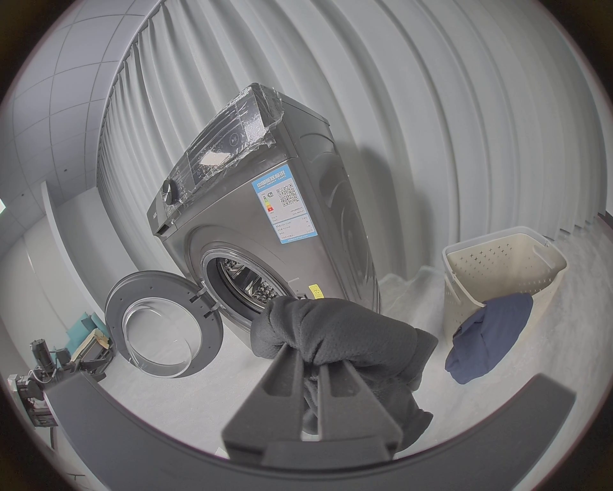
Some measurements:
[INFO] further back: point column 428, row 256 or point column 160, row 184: point column 160, row 184
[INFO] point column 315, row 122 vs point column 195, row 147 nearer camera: point column 195, row 147
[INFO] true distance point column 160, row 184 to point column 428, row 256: 194.7 cm
